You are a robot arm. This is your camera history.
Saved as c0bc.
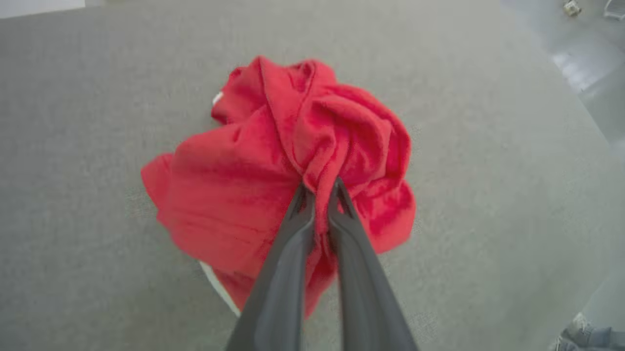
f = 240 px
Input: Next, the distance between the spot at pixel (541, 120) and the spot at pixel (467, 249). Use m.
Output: approximately 0.246 m
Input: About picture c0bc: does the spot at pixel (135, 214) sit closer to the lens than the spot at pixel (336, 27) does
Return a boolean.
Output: true
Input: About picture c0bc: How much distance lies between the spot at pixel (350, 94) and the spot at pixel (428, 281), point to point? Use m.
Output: approximately 0.169 m
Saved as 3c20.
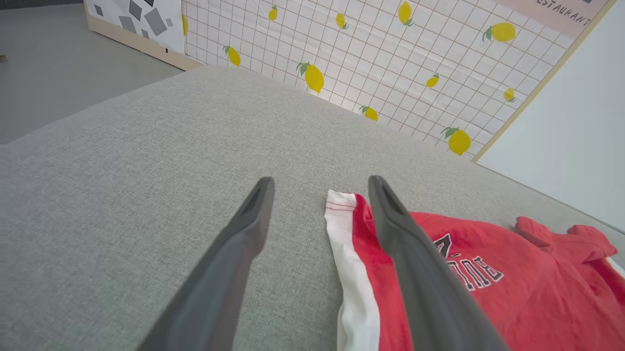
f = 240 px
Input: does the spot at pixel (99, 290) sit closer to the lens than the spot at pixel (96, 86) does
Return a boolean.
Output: true
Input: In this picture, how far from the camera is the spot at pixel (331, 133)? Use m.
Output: approximately 0.331 m
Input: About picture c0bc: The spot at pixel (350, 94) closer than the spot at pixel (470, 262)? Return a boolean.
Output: true
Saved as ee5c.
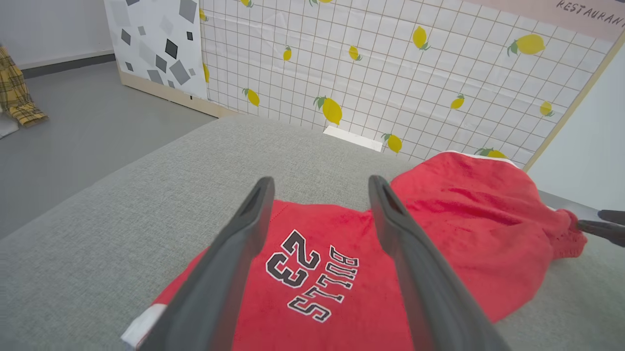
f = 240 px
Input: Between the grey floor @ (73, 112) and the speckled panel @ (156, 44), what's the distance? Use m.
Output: approximately 0.478 m
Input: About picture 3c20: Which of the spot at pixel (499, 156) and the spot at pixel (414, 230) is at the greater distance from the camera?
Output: the spot at pixel (499, 156)
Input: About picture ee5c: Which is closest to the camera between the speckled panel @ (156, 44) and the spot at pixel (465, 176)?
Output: the spot at pixel (465, 176)
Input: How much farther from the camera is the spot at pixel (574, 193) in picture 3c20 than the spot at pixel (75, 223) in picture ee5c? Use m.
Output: 0.815 m
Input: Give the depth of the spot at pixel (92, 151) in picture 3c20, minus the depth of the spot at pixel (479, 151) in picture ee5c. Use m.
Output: -0.574 m
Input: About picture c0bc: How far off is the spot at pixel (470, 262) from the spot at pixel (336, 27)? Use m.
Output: approximately 0.281 m
